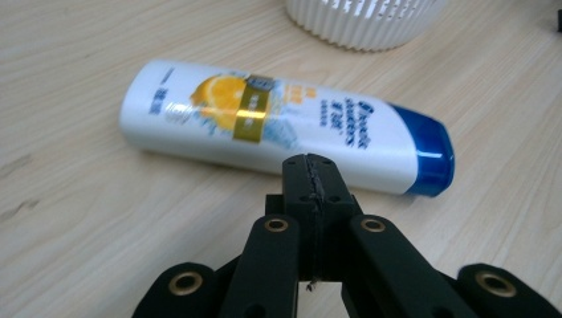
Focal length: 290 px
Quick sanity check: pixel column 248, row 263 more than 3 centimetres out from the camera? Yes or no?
yes

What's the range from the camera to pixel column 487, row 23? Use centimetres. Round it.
27 centimetres

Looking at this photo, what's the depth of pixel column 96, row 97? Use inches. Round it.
7 inches

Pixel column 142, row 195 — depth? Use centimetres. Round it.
15 centimetres

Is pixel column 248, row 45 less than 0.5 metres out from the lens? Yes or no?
yes

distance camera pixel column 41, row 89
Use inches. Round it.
7 inches

